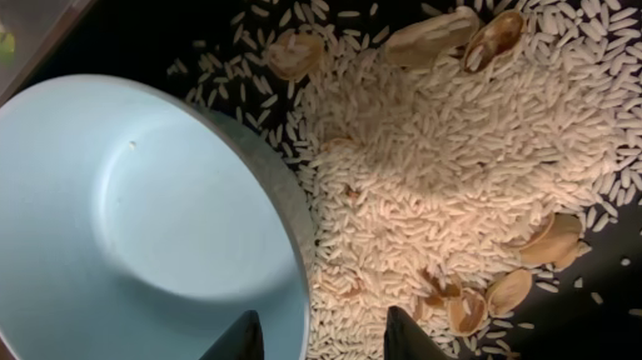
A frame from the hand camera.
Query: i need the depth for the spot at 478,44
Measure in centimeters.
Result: 12.2 cm
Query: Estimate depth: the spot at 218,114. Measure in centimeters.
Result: 14.7 cm
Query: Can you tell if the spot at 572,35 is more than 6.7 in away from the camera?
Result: nope
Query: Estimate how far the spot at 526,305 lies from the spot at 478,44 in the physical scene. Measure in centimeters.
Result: 8.9 cm
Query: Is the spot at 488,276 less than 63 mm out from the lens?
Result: nope
